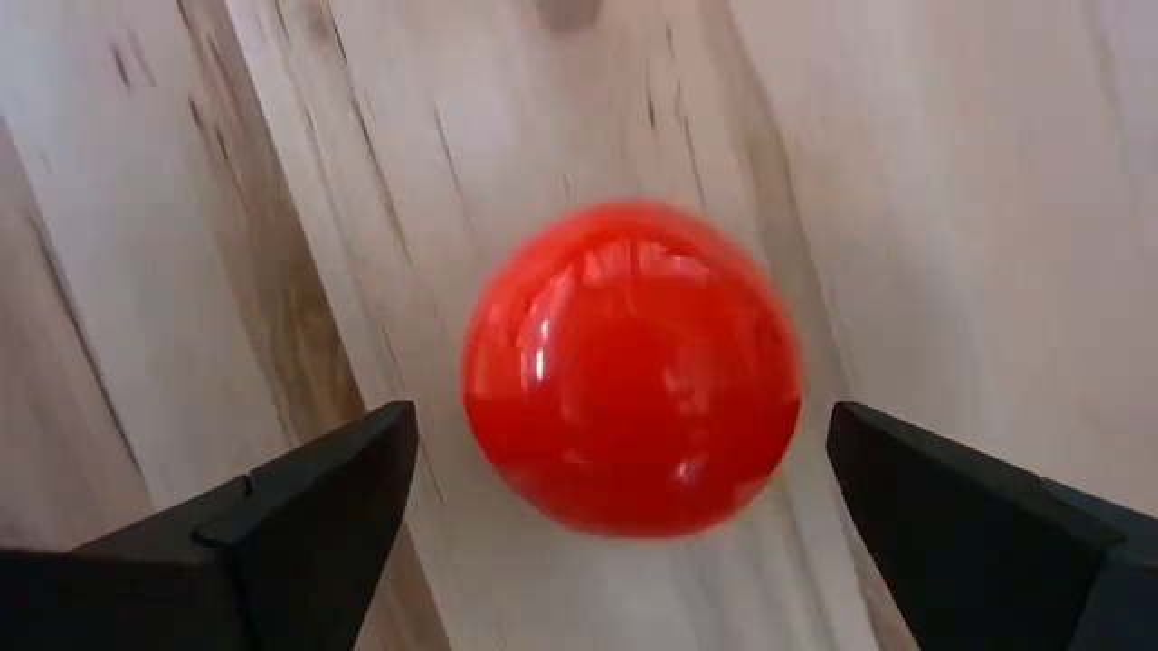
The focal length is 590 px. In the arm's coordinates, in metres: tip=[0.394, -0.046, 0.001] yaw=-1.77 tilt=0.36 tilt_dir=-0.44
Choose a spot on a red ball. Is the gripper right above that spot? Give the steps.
Red ball: pixel (634, 380)
Spot straight below the gripper: (637, 433)
Gap right in the picture ≈ -0.004 m
Gap up in the picture ≈ 0.011 m
Picture right, in the arm's axes = (cos(yaw), sin(yaw)) = (cos(-1.77), sin(-1.77)) = (-0.198, -0.980)
Picture up, in the arm's axes = (-sin(yaw), cos(yaw)) = (0.980, -0.198)
Move = gap right * picture right + gap up * picture up = -0.004 * (-0.198, -0.980) + 0.011 * (0.980, -0.198) = (0.012, 0.002) m
Goal = tip + move = (0.394, -0.046) + (0.012, 0.002) = (0.406, -0.044) m
Distance to move = sqrt(0.012^2 + 0.002^2) = 0.012 m
Lined up (within 0.02 m)? 0.012 < 0.02, so yes
